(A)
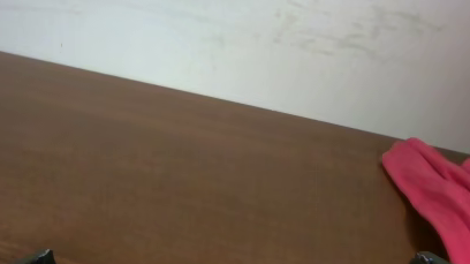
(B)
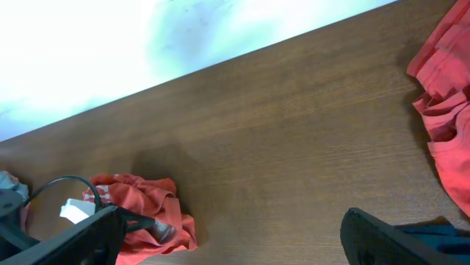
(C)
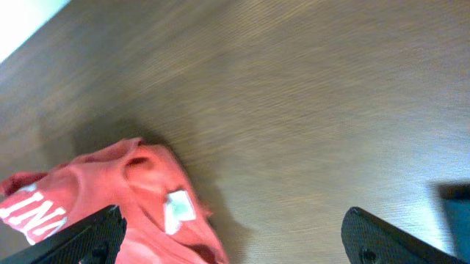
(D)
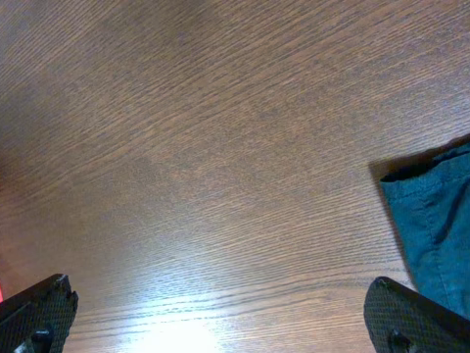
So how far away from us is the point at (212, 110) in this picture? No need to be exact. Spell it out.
two hundred thirty-eight millimetres
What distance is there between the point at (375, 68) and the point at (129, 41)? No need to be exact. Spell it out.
one hundred seventy-eight millimetres
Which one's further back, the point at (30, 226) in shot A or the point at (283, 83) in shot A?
the point at (283, 83) in shot A
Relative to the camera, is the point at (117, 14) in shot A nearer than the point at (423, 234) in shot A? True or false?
false
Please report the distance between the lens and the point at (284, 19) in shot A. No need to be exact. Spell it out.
five hundred sixty-two millimetres
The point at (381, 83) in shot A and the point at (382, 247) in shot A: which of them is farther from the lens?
the point at (381, 83) in shot A
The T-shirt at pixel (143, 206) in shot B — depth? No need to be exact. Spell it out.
four hundred thirteen millimetres
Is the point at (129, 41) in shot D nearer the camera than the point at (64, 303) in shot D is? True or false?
false
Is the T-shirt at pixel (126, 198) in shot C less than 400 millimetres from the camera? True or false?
true
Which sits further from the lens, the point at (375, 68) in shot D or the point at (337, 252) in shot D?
the point at (337, 252) in shot D
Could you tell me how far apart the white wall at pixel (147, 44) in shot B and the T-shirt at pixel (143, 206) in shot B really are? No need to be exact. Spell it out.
two hundred eighty-four millimetres
